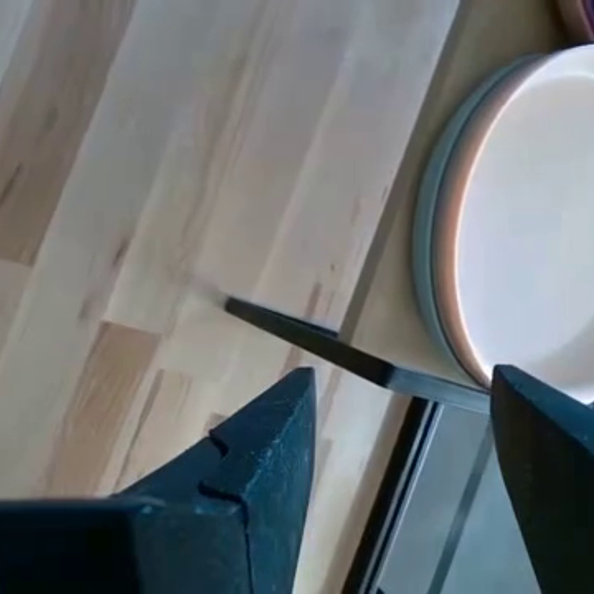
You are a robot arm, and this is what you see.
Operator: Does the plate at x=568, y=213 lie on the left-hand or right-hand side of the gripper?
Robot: Right
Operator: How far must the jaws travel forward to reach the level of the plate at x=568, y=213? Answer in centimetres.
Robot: 19.6 centimeters
